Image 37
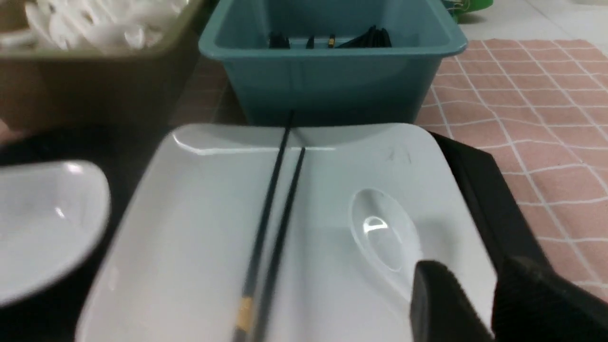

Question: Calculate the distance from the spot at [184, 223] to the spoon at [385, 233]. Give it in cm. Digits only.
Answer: 15

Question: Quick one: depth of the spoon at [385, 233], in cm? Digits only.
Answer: 28

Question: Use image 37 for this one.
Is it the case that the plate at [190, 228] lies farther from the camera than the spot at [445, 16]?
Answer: No.

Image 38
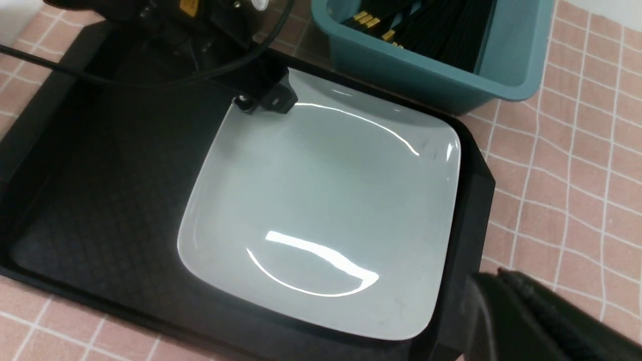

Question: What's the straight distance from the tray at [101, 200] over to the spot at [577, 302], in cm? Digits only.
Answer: 46

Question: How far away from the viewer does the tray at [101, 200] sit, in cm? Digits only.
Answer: 41

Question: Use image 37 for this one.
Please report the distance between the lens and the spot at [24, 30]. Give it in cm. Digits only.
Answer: 47

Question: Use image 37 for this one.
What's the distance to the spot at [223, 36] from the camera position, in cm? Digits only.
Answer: 39

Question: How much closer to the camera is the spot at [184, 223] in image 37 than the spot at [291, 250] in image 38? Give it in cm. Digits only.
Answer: 10

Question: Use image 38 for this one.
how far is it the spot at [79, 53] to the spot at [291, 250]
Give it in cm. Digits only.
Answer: 27

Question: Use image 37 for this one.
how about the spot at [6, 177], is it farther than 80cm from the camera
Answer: No.

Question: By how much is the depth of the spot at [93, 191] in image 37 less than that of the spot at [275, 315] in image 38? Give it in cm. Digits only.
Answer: 7

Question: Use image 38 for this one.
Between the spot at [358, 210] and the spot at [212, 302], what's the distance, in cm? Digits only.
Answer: 15

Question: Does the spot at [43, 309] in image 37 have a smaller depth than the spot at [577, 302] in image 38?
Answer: Yes.

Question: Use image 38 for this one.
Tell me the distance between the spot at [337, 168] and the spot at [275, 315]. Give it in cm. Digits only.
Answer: 15

